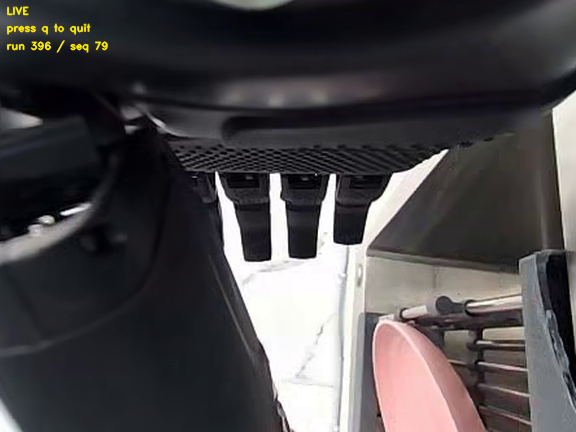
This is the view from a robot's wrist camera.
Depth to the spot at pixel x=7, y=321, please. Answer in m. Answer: The camera is 0.052 meters from the spot at pixel x=7, y=321.
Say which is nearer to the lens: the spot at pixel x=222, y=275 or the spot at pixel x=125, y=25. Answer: The spot at pixel x=125, y=25 is nearer the lens.
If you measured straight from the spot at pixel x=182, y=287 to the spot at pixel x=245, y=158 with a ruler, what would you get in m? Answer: 0.040 meters or so.
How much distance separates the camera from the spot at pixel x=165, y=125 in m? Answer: Close to 0.063 meters.
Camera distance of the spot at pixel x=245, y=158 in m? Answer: It's 0.093 meters away.
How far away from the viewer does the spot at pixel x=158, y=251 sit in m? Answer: It's roughly 0.060 meters from the lens.
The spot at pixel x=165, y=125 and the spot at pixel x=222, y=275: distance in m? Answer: About 0.028 meters.
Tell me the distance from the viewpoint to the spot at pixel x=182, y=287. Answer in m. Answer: Looks like 0.063 meters.
